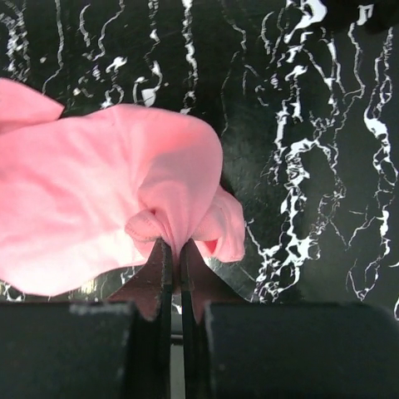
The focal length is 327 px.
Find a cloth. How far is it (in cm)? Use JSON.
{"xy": [78, 208], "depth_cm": 35.4}
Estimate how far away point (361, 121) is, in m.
0.343
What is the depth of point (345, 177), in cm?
35.6
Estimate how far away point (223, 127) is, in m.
0.353
